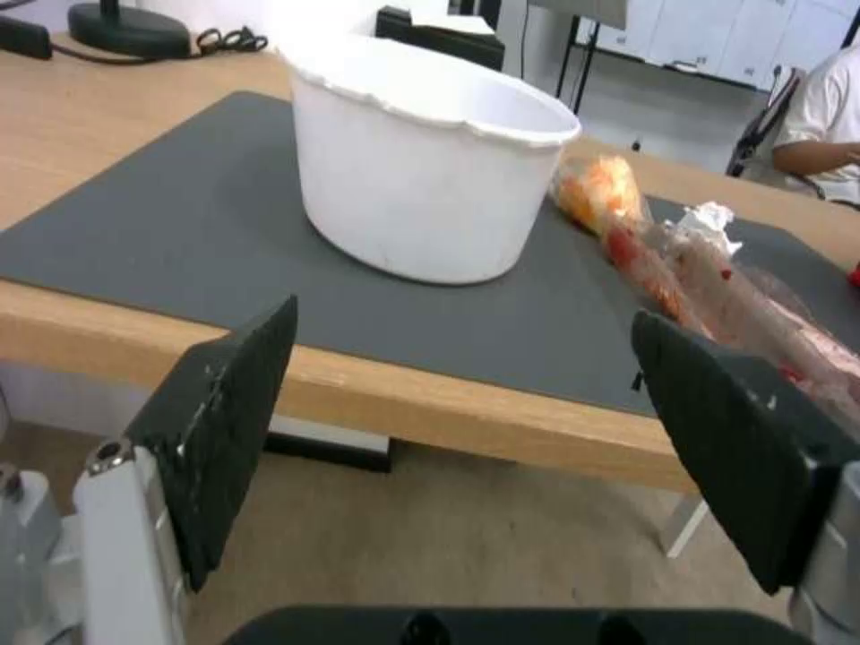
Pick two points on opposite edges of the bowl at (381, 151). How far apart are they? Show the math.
True size: about 18.1 cm
Endpoints: (294, 122), (540, 204)
Size in pixels = sqrt((540 - 294)^2 + (204 - 122)^2) = 259 px
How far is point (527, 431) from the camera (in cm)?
24.5
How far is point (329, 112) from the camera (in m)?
0.27
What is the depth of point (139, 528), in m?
0.07
